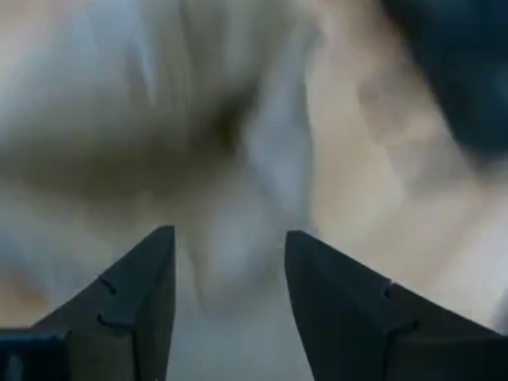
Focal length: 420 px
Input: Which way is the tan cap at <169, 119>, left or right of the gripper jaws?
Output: Left.
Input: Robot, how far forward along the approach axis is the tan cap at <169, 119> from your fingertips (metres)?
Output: Around 0.158 m.
